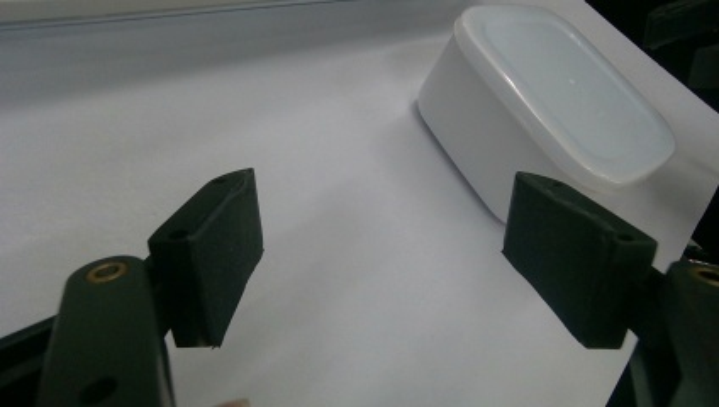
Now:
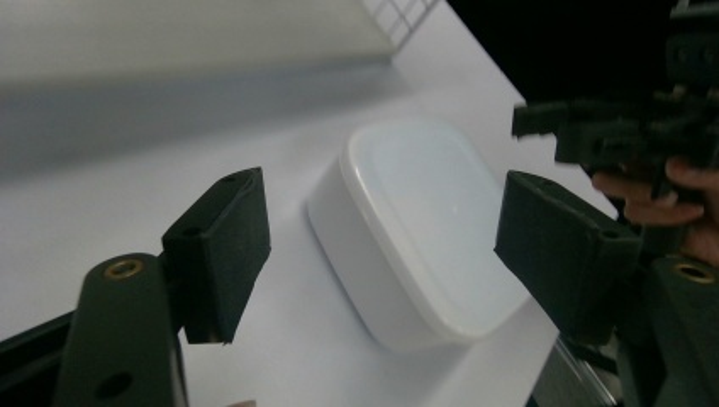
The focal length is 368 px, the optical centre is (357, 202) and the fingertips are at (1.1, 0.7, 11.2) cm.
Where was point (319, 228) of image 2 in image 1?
[432, 119]
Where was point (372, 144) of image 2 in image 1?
[485, 20]
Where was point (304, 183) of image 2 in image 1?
[411, 85]
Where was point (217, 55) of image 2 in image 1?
out of view
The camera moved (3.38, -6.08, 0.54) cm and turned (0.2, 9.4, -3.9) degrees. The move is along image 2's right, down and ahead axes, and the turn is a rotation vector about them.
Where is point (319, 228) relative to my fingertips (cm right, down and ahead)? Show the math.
Match in image 1: (432, 119)
Lens distortion: small
Corrected for the turn = (432, 119) rotated by (-0.2, -9.4, 3.9) degrees = (376, 125)
Disparity in y = 125 − 228 = -103 px
Pixels from centre = 125 − 202 = -77 px
Depth = (focal length × move down − pixels from centre × move ahead) / disparity = (368 × (-6.08) − (-77) × 0.54) / (-103) = (-2237.44 − (-41.58)) / (-103) = -2195.86 / (-103) = 21.3 cm
Right of the camera = (x − centre x) × depth / focal length = (319 − 357) × 21.3 / 368 = -2.2 cm
Down from the camera = (y − centre y) × depth / focal length = (228 − 202) × 21.3 / 368 = 1.5 cm
Offset = (right, down, depth) − fingertips = (-2.2, 1.5, 21.3) − (1.1, 0.7, 11.2) = (-3.3, 0.8, 10.1) cm
If I closed now, would that point be between the fingertips? no
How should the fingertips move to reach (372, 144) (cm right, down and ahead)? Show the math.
Match in image 1: (485, 20)
Lens distortion: small
Corrected for the turn = (485, 20) rotated by (-0.2, -9.4, 3.9) degrees = (432, 36)
Disparity in y = 36 − 144 = -108 px
Pixels from centre = 36 − 202 = -166 px
Depth = (focal length × move down − pixels from centre × move ahead) / disparity = (368 × (-6.08) − (-166) × 0.54) / (-108) = (-2237.44 − (-89.64)) / (-108) = -2147.8 / (-108) = 19.9 cm
Right of the camera = (x − centre x) × depth / focal length = (372 − 357) × 19.9 / 368 = 0.8 cm
Down from the camera = (y − centre y) × depth / focal length = (144 − 202) × 19.9 / 368 = -3.1 cm
Offset = (right, down, depth) − fingertips = (0.8, -3.1, 19.9) − (1.1, 0.7, 11.2) = (-0.3, -3.8, 8.7) cm
If I closed now, would that point be between the fingertips? no
